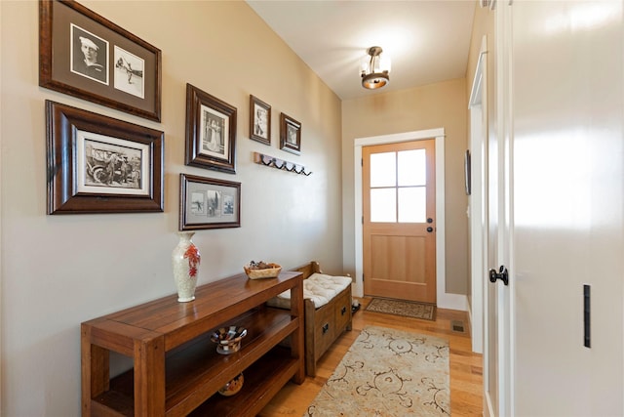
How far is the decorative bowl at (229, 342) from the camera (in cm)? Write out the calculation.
Edges: (210, 335), (246, 335)
Physical size ≈ 19.3 cm
Size in the image = 246 − 210 = 36 px
Focal length ≈ 280 px
Depth = focal length × physical size ÷ size in the image = 280 × 19.3 ÷ 36 = 150.1 cm
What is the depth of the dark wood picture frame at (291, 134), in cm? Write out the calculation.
Edges: (281, 112), (298, 155)
Physical size ≈ 43.1 cm
Size in the image = √((298 − 281)² + (155 − 112)²) = 46 px
Depth = focal length × physical size ÷ size in the image = 280 × 43.1 ÷ 46 = 262.3 cm
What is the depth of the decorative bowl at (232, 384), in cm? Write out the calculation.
Edges: (218, 393), (243, 374)
Physical size ≈ 16.8 cm
Size in the image = √((243 − 218)² + (393 − 374)²) = 31 px
Depth = focal length × physical size ÷ size in the image = 280 × 16.8 ÷ 31 = 151.7 cm
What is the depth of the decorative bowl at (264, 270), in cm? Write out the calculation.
Edges: (243, 269), (281, 269)
Physical size ≈ 24.7 cm
Size in the image = 281 − 243 = 38 px
Depth = focal length × physical size ÷ size in the image = 280 × 24.7 ÷ 38 = 182.0 cm
